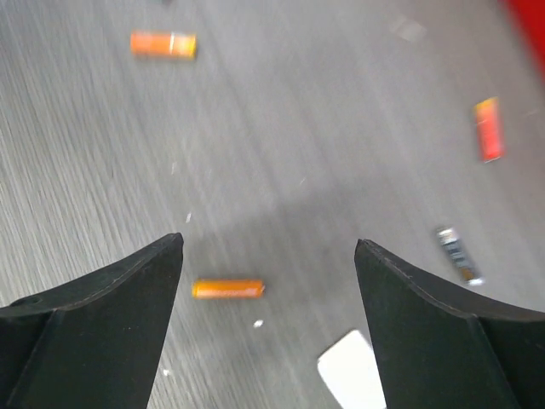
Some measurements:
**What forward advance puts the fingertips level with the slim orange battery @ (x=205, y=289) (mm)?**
approx. 7 mm

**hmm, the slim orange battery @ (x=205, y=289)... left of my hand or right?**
left

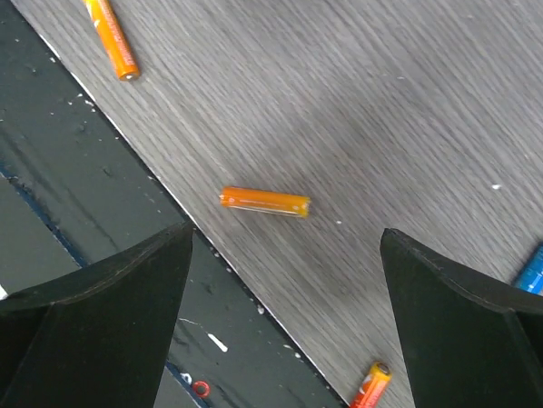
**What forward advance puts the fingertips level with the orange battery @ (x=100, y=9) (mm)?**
approx. 91 mm

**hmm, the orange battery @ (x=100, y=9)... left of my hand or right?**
left

